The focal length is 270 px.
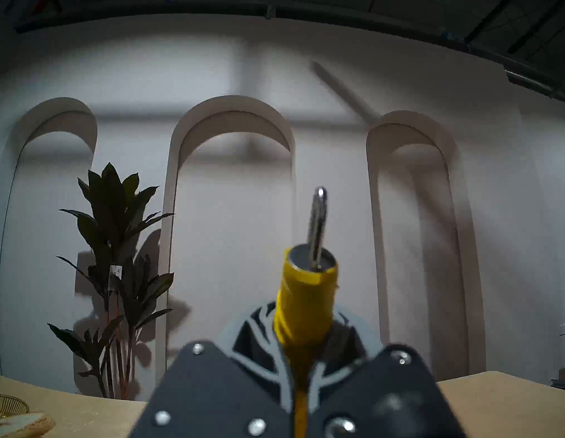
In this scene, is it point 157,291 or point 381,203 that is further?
point 381,203

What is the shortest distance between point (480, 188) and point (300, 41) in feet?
5.777

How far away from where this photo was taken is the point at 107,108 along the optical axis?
1705 mm

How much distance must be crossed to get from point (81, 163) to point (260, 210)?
1295mm

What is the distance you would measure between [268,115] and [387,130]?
0.955 meters

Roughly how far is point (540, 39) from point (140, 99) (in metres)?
5.251

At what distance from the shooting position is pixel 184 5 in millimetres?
1974

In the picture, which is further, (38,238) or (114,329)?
(38,238)

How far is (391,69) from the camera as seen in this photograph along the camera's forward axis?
6.606 ft

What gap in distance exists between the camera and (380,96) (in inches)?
76.07

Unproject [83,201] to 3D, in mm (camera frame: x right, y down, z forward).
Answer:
(-1331, -115, 1722)

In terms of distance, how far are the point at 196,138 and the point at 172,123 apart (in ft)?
0.726

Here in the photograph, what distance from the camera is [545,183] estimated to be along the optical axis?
2169 millimetres

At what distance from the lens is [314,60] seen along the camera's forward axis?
6.402ft

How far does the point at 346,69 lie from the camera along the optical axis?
1965mm

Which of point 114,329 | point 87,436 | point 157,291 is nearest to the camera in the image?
point 87,436

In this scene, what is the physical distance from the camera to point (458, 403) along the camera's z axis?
0.364 metres

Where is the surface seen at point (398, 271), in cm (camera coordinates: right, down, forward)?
(80.7, 36.7, 181.8)

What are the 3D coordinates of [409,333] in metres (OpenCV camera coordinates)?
(0.859, 0.782, 1.720)

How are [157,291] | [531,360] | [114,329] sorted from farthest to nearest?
[531,360], [157,291], [114,329]

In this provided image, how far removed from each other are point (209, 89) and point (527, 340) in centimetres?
287.2

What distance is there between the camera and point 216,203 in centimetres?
182.0

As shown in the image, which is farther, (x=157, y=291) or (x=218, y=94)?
(x=218, y=94)
